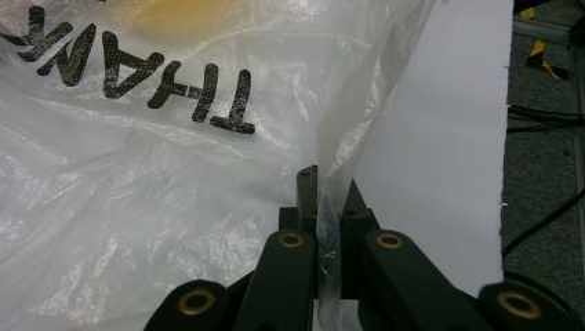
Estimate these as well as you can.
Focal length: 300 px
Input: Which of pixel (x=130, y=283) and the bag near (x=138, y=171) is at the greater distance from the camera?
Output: the bag near (x=138, y=171)
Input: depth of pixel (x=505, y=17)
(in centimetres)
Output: 16.4 cm
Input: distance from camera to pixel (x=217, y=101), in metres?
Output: 0.178 m
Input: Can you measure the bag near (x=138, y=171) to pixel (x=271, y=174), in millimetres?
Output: 74 mm
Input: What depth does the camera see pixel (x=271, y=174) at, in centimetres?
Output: 16.2 cm
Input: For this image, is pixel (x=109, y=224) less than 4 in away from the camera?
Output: nope
